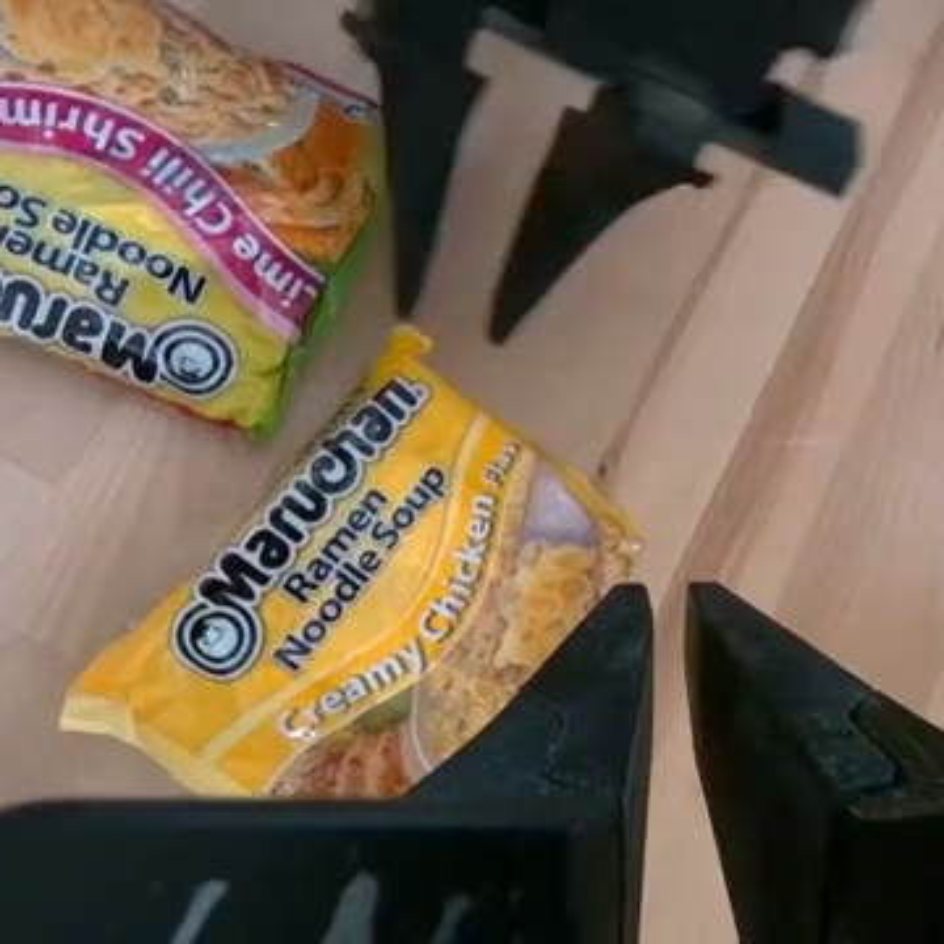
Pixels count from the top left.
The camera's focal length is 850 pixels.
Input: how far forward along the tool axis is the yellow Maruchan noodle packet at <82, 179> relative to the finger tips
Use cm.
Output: About 13.1 centimeters
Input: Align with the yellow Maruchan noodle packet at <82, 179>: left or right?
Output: Left
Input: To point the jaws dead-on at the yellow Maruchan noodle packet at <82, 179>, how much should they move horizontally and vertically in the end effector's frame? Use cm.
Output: Left by 14.2 centimeters and up by 5.4 centimeters
